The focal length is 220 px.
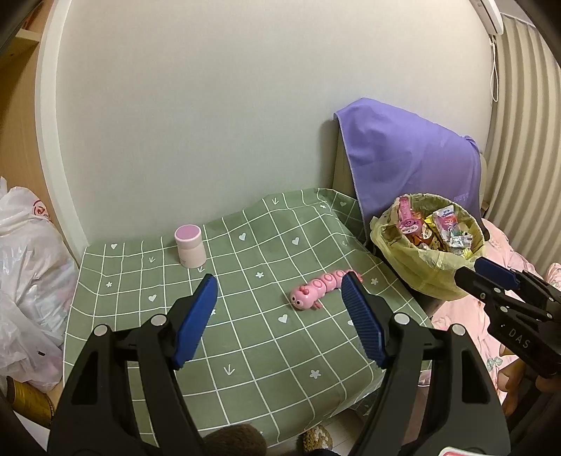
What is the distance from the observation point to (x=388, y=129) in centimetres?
42.8

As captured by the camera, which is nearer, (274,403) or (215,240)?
(274,403)

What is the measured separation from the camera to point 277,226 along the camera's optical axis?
0.428m

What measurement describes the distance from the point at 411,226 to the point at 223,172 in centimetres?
37.4

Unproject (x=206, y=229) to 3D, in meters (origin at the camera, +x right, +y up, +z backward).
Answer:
(-0.152, -0.008, -0.445)

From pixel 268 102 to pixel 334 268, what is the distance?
1.134 feet

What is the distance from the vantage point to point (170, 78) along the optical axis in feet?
0.905

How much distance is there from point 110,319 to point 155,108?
0.361 metres

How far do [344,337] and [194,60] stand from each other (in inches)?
20.11

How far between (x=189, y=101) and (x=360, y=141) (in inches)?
14.45

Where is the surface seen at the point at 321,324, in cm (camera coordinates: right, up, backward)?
(6.6, -14.8, -29.3)

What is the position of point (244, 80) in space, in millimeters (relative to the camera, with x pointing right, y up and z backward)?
(-60, 268, -333)

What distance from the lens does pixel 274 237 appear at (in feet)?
1.398

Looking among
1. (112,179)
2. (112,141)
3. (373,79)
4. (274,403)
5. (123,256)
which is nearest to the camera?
(274,403)

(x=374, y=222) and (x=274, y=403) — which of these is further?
(x=374, y=222)

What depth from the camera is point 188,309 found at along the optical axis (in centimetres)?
8.1

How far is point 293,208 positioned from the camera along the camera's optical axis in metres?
0.449

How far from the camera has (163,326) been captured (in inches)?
2.65

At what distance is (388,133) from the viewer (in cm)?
42.8

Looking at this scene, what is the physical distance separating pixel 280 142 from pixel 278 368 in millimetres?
410

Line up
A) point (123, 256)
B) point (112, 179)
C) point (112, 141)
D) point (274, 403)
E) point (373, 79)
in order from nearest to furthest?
1. point (274, 403)
2. point (112, 141)
3. point (112, 179)
4. point (123, 256)
5. point (373, 79)

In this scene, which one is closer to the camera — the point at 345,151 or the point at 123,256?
the point at 123,256

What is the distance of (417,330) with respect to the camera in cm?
6.3
